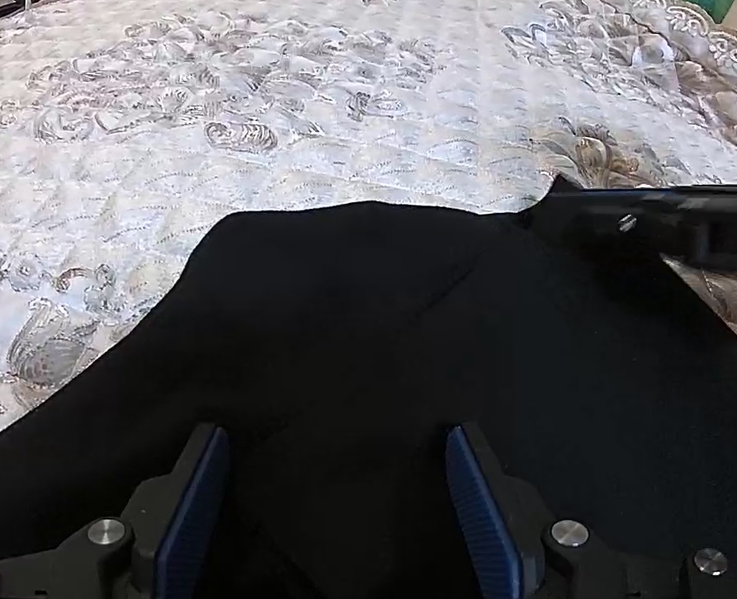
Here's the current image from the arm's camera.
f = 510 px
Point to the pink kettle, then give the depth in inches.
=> There isn't a pink kettle in this view.
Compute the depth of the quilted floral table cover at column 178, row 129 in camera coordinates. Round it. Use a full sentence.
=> The quilted floral table cover at column 178, row 129 sits 9 inches from the camera.
